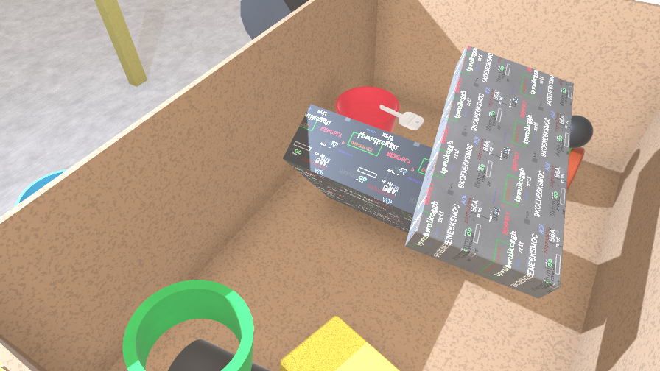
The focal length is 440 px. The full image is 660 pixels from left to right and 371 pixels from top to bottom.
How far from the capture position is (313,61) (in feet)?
1.82

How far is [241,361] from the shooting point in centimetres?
31.9

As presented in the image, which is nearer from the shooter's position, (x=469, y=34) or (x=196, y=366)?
(x=196, y=366)

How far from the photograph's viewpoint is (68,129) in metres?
1.69

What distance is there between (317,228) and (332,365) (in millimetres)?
198

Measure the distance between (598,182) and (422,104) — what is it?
278 millimetres

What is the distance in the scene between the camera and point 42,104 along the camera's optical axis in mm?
1808

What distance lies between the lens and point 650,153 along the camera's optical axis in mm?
492

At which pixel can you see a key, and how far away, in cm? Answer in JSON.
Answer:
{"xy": [406, 118], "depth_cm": 56.3}

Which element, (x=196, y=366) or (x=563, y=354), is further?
(x=563, y=354)

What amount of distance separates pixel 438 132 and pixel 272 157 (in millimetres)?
245

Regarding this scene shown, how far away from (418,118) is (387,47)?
0.18 m

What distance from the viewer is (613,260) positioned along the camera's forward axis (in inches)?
17.70

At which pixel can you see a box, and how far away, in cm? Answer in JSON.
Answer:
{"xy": [499, 175], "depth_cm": 33.7}

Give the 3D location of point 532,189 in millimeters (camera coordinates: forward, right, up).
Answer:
(335, 154, -3)

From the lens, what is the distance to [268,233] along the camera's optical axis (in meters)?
0.55

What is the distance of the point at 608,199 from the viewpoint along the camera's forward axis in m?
0.57

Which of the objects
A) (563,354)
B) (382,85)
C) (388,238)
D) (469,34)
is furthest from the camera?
(382,85)

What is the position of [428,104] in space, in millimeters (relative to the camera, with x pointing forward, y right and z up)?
(718, 160, 132)
